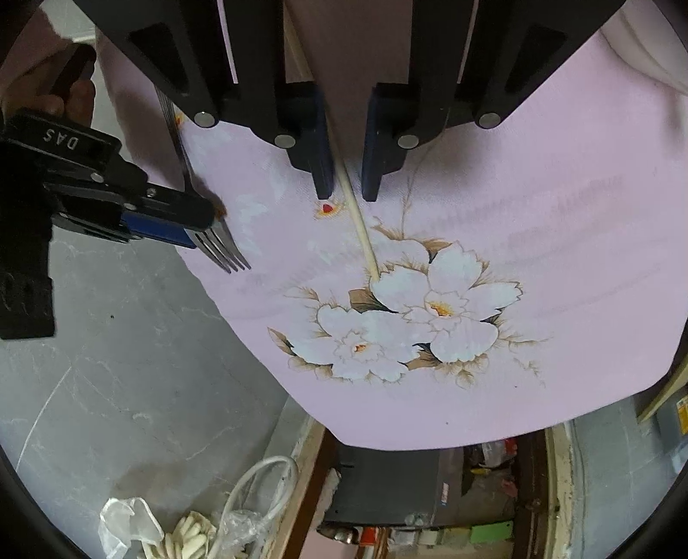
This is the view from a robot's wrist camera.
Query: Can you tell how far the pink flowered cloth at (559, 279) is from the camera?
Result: approximately 123 millimeters
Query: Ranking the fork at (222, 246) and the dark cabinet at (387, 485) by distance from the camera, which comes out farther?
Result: the dark cabinet
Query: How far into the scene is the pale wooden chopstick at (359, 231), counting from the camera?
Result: approximately 135 millimeters
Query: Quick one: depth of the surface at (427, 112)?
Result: approximately 64 millimeters
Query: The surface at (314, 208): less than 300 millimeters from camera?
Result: yep
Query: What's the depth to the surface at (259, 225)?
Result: approximately 145 millimeters
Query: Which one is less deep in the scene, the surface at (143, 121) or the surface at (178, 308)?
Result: the surface at (143, 121)
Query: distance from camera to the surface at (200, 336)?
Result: approximately 593 millimeters
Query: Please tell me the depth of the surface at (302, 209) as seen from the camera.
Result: approximately 134 millimeters
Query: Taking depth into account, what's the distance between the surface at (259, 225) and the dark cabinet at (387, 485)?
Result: approximately 1055 millimeters
